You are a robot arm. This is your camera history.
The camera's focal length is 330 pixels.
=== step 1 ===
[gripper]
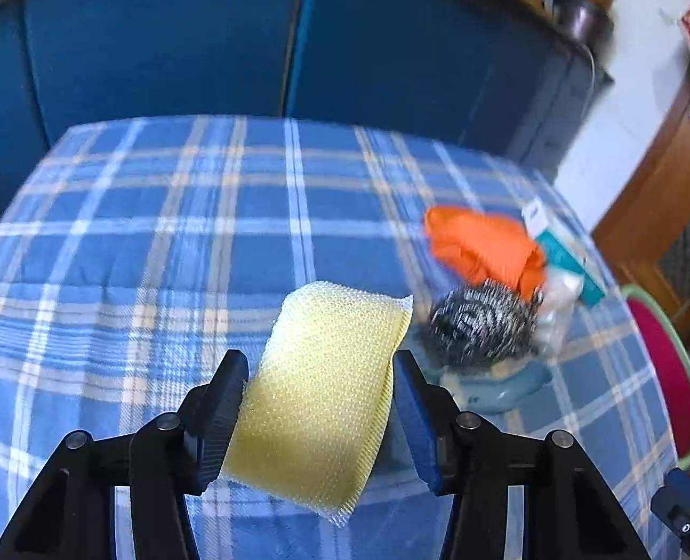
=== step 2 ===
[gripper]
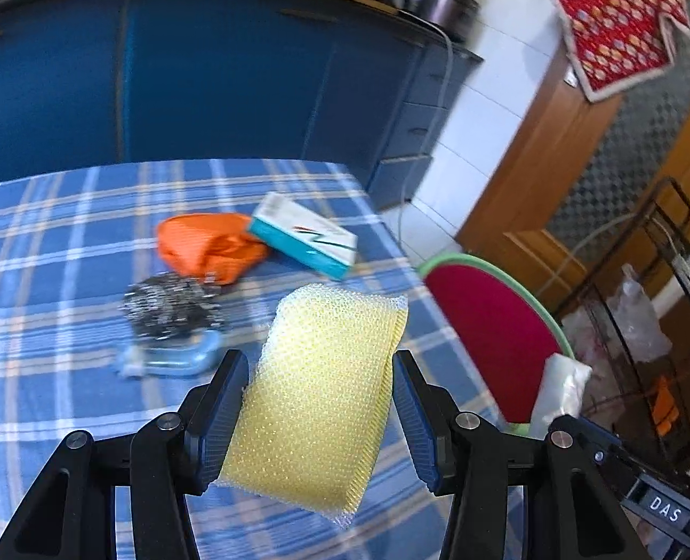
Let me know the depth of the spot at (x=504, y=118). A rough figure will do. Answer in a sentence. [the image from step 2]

The range from the camera to the spot at (x=504, y=118) is 1.09 m.

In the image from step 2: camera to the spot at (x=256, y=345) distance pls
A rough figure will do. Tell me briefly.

The spot at (x=256, y=345) is at a depth of 0.22 m.

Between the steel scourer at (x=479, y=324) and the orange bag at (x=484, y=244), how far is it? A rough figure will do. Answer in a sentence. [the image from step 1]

Measured point to point, the orange bag at (x=484, y=244) and the steel scourer at (x=479, y=324) are 0.06 m apart.

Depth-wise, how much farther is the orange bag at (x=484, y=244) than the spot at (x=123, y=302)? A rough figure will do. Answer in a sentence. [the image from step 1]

The front-to-back separation from the spot at (x=123, y=302) back to the orange bag at (x=484, y=244) is 0.04 m.

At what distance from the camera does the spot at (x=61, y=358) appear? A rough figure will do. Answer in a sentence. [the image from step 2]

Relative to the camera, the spot at (x=61, y=358) sits at a depth of 0.16 m.

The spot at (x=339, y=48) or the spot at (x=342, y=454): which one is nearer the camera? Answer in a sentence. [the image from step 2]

Depth-wise, of the spot at (x=339, y=48) and the spot at (x=342, y=454), the nearer is the spot at (x=342, y=454).

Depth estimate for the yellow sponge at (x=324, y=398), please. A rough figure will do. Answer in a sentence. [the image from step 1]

By my estimate, the yellow sponge at (x=324, y=398) is 0.11 m from the camera.

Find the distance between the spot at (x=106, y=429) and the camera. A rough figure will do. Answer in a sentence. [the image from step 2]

The spot at (x=106, y=429) lies at roughly 0.14 m from the camera.

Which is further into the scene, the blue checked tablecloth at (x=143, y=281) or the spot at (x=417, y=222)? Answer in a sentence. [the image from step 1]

Of the pair the blue checked tablecloth at (x=143, y=281) and the spot at (x=417, y=222), the one farther out is the spot at (x=417, y=222).

